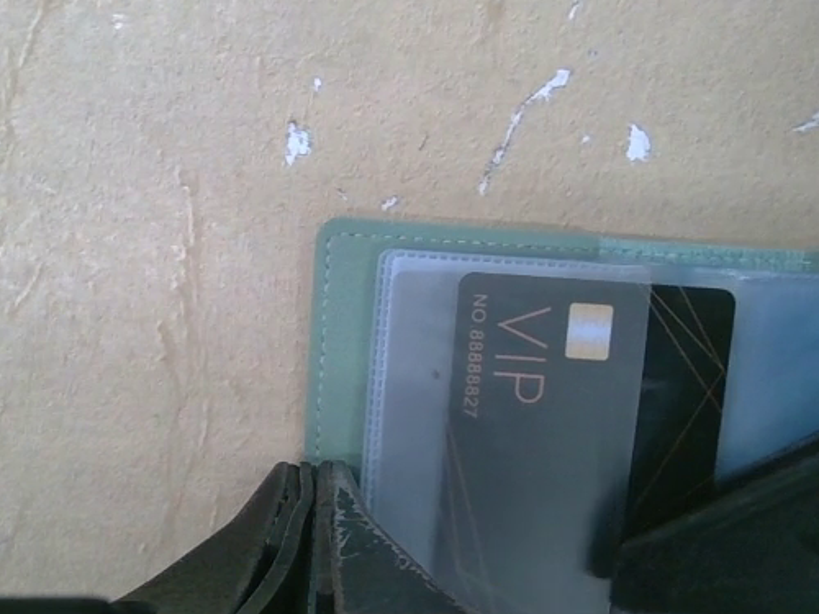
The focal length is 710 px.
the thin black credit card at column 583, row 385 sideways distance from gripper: right by 5.8 cm
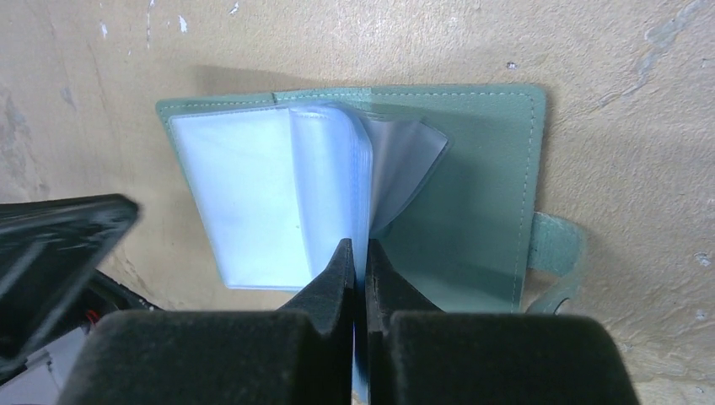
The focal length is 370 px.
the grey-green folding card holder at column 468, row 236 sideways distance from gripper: right by 4.1 cm
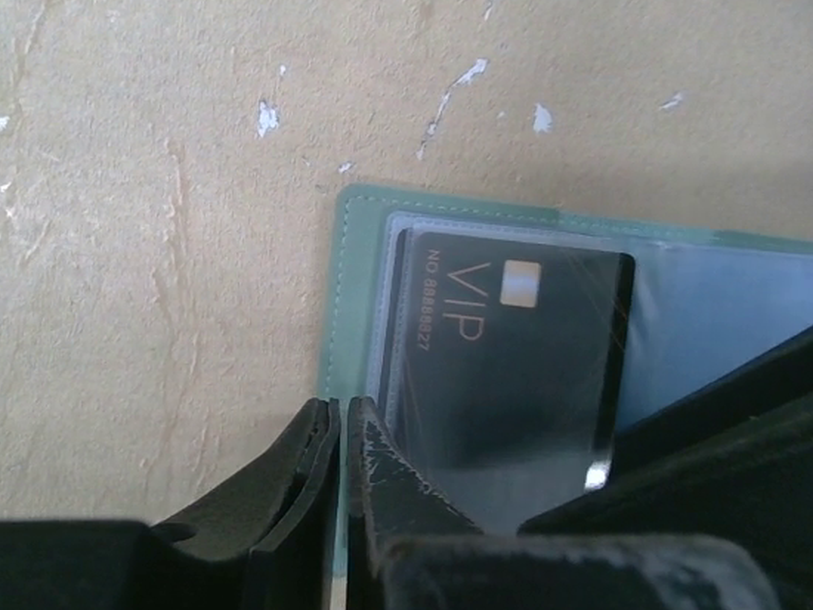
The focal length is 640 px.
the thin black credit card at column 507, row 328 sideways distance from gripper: right by 4.0 cm
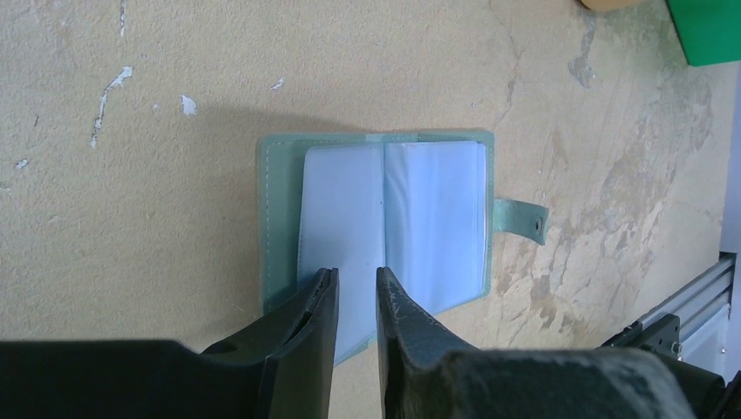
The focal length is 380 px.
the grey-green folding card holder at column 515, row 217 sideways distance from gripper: right by 9.3 cm
